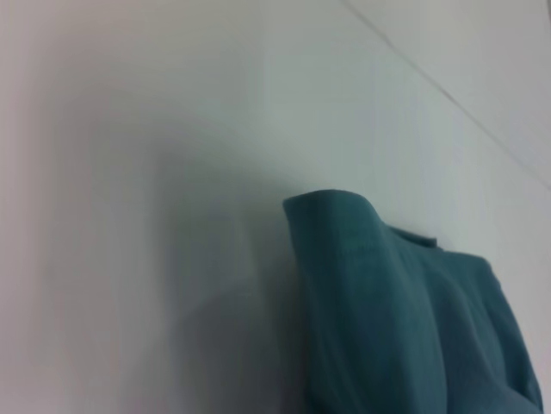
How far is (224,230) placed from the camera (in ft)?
0.82

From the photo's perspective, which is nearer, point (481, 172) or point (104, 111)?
point (104, 111)

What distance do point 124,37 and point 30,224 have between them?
0.10m

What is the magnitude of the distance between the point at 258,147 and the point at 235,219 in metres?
0.05

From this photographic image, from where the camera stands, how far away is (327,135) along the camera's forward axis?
0.33 m

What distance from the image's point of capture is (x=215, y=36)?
274 mm

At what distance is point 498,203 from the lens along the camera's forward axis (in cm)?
53.9

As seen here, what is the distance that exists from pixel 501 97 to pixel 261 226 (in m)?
0.47

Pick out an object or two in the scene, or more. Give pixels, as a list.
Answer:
- bunched-up hem (379,293)

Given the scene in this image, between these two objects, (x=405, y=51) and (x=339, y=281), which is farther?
(x=405, y=51)

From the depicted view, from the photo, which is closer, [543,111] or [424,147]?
[424,147]

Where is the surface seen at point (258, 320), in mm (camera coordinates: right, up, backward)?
(-5, -53, -253)

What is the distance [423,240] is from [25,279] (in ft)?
0.96

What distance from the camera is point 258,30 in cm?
30.2

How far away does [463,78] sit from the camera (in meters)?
0.54

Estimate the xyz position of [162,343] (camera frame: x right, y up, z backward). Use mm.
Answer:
(-43, -53, -211)

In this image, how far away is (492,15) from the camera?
67.5cm

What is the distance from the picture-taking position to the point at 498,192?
54.6 cm
